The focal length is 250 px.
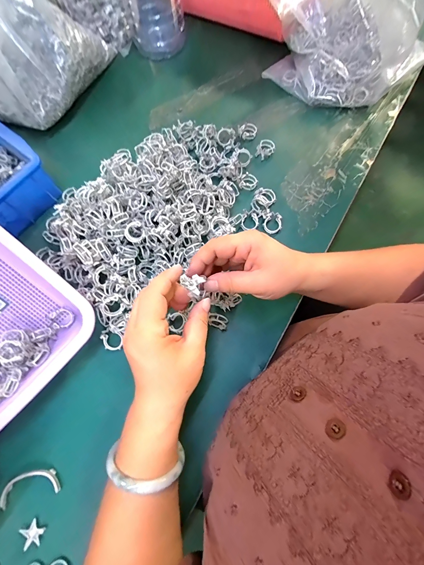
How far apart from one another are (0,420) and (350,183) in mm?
537

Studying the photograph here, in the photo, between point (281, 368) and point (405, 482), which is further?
point (281, 368)

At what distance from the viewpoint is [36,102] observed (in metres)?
0.392

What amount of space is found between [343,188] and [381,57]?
23.7 centimetres

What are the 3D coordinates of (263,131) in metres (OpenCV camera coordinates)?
(0.084, -0.246, 0.407)

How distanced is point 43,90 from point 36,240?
238 mm

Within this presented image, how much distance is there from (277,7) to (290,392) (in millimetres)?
514

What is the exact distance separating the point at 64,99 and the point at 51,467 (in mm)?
525

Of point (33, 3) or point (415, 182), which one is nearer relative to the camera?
point (33, 3)

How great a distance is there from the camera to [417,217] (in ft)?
3.783

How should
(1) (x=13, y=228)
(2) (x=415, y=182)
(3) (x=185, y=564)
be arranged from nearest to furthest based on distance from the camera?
(3) (x=185, y=564) → (1) (x=13, y=228) → (2) (x=415, y=182)

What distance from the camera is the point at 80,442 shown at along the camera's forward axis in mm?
308

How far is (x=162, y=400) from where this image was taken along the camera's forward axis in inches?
7.96

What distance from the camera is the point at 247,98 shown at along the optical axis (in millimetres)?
431

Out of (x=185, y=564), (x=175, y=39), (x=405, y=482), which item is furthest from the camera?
(x=175, y=39)

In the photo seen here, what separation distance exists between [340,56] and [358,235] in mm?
1061

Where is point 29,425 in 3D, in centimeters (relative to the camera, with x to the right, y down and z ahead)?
(-22.4, 17.5, 30.6)

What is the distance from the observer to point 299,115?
1.358 feet

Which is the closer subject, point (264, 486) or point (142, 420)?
point (264, 486)

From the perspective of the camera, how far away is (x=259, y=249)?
234mm

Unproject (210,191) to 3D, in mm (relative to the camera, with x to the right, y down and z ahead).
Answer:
(-2, -123, 339)

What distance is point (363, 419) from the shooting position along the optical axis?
6.87 inches

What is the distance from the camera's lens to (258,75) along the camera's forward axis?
440mm
